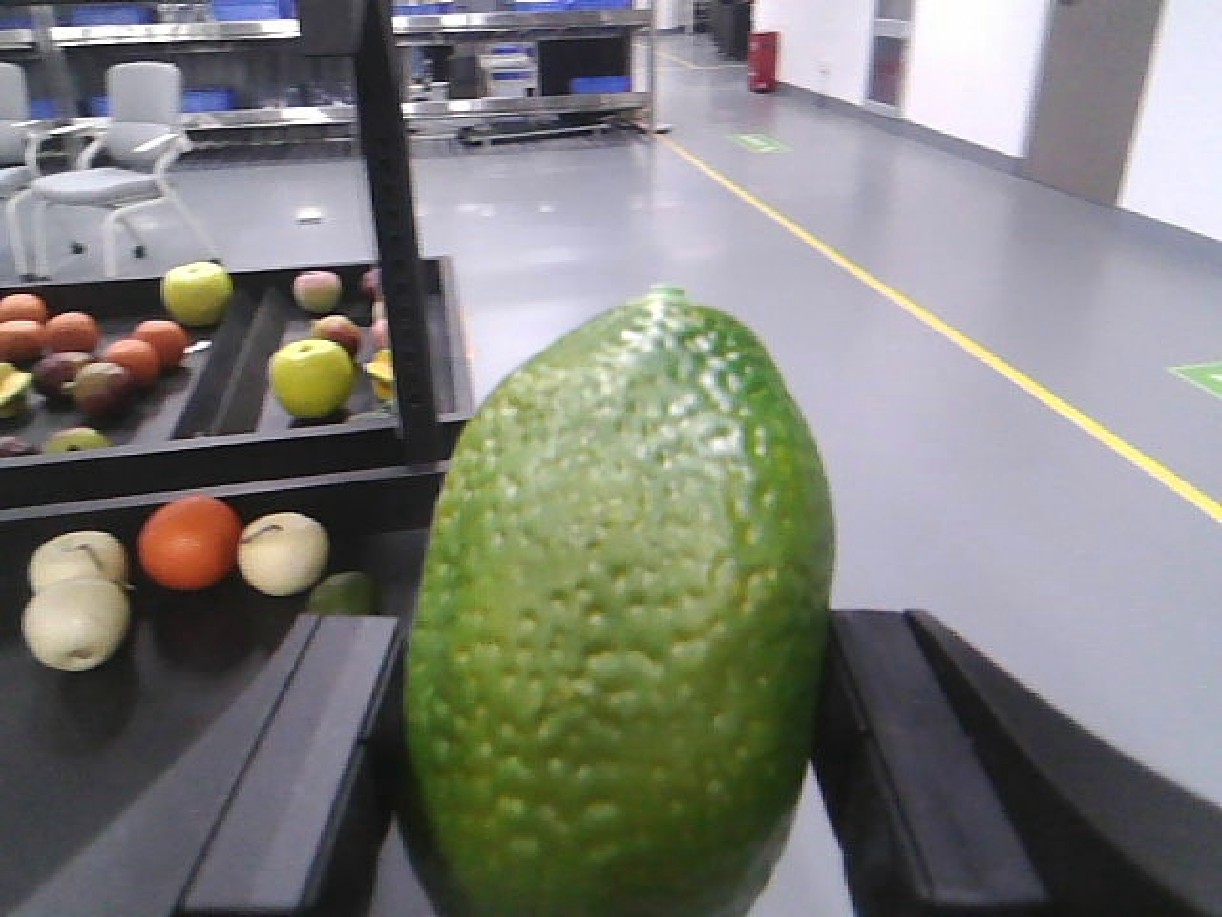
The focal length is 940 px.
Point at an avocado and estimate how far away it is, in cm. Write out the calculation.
Location: (621, 575)
Edge pixels: (420, 589), (825, 625)
Apparent size = √((825 - 420)² + (625 - 589)²) = 407 px
Real size ≈ 4.7 cm
Depth = focal length × real size / apparent size = 940 × 4.7 / 407 = 10.9 cm
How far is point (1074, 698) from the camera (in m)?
1.82
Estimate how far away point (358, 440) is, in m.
1.12
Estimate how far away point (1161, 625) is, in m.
2.01
